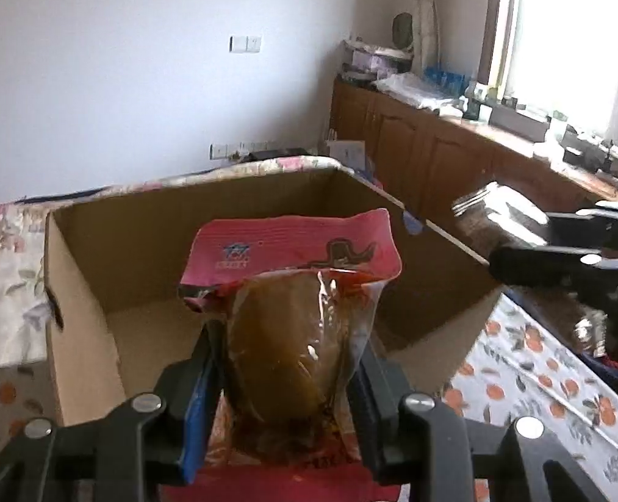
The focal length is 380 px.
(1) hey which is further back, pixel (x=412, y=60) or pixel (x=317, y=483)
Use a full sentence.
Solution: When pixel (x=412, y=60) and pixel (x=317, y=483) are compared by camera distance, the farther is pixel (x=412, y=60).
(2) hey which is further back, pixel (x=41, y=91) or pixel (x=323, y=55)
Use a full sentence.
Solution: When pixel (x=41, y=91) and pixel (x=323, y=55) are compared by camera distance, the farther is pixel (x=323, y=55).
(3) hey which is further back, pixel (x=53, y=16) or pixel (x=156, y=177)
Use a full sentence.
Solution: When pixel (x=53, y=16) and pixel (x=156, y=177) are compared by camera distance, the farther is pixel (x=156, y=177).
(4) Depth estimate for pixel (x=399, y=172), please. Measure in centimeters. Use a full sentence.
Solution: Judging by eye, pixel (x=399, y=172) is 187 cm from the camera.
